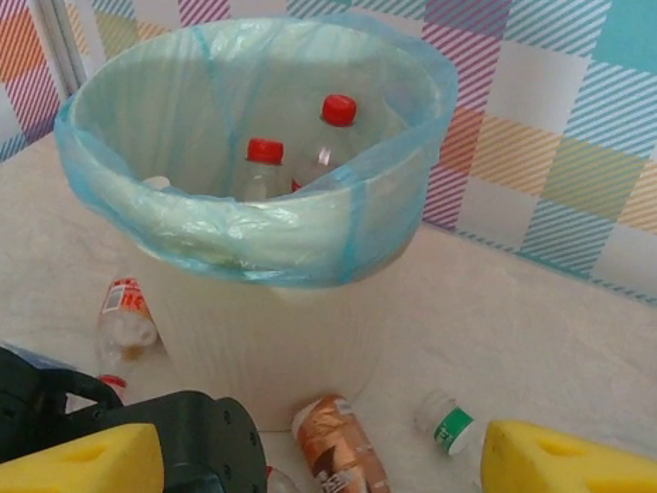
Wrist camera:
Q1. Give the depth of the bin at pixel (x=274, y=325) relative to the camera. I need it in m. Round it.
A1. 0.39

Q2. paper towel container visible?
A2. nope

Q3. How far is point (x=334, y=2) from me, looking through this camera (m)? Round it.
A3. 0.64

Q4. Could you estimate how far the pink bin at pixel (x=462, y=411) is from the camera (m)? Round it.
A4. not in this picture

